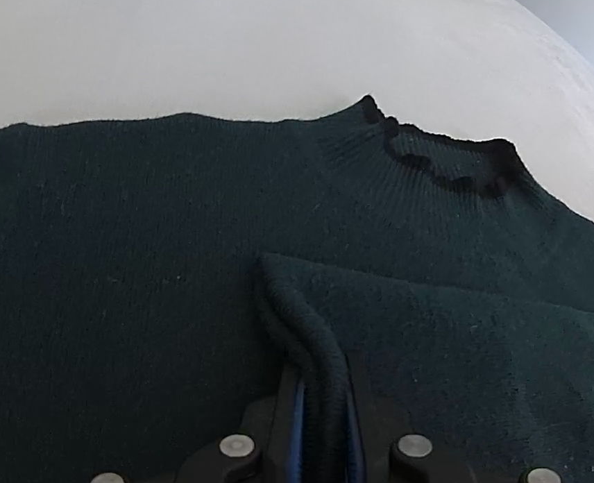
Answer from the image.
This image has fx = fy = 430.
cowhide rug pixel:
Not in frame.
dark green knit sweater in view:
True.
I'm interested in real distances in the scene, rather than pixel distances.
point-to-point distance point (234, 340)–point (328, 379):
3 cm.
